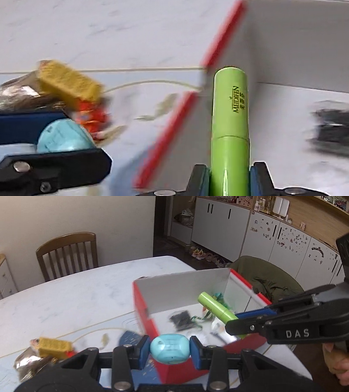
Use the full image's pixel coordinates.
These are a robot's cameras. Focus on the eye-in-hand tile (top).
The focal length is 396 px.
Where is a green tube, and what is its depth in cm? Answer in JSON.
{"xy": [230, 149], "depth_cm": 14.1}
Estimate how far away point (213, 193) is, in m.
0.13
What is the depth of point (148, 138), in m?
0.41
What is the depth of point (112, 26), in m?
0.58
